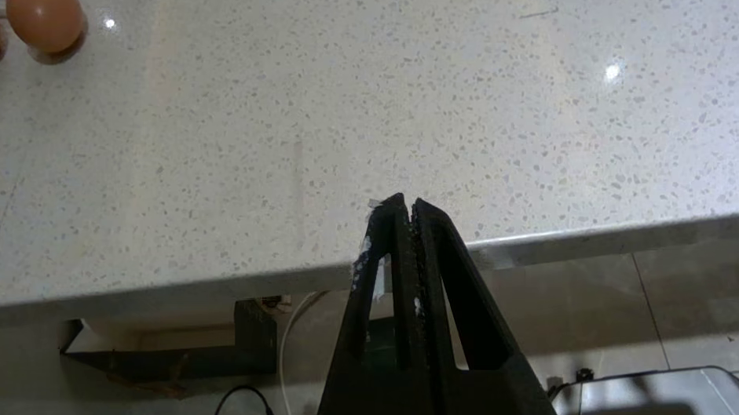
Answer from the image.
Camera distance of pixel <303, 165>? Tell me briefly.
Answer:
Close to 12.0 inches.
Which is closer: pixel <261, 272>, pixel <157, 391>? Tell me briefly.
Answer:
That would be pixel <261, 272>.
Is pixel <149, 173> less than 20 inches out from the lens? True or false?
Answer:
True
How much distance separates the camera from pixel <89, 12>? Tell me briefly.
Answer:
About 15.3 inches from the camera.
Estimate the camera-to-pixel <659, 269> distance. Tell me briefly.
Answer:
It's 44.1 inches away.
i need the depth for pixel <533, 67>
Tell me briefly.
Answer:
Its depth is about 12.5 inches.
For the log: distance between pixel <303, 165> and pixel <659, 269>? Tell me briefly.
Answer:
About 42.4 inches, straight-line.
